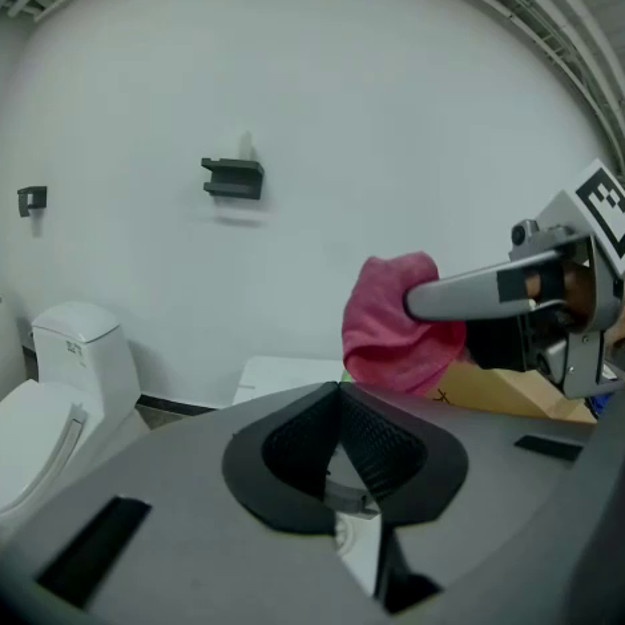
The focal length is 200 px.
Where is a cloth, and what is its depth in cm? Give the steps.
Location: (396, 351)
Endpoints: (343, 323), (464, 323)
Apparent size = 464 - 343 = 121 px
Real size ~ 8.8 cm
Distance from the camera = focal length * real size / apparent size = 200 * 8.8 / 121 = 14.5 cm
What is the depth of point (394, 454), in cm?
6.0
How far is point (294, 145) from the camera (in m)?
0.55
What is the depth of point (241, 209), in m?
0.58
